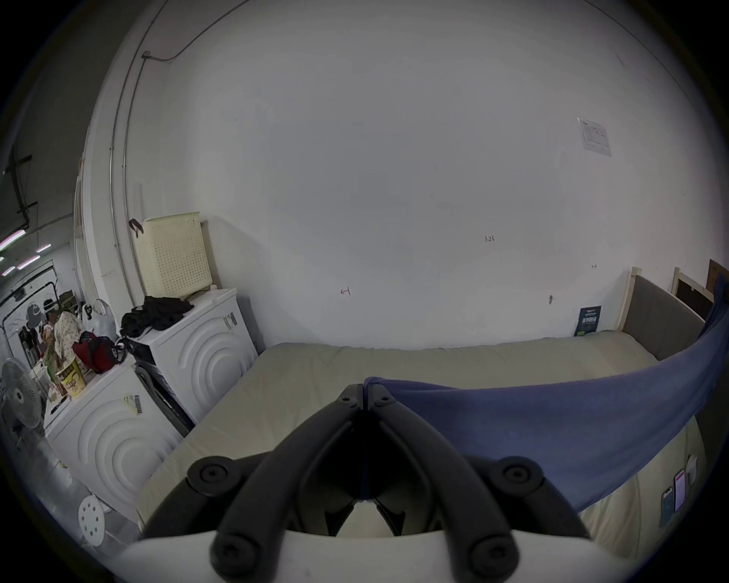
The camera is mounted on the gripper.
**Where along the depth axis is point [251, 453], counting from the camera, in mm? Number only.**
486

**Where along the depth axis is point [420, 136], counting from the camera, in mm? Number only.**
684

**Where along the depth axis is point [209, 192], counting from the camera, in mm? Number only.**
996

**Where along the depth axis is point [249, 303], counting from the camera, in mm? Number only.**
1202

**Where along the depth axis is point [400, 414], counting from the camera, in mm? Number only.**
78

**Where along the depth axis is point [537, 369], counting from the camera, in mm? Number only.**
633

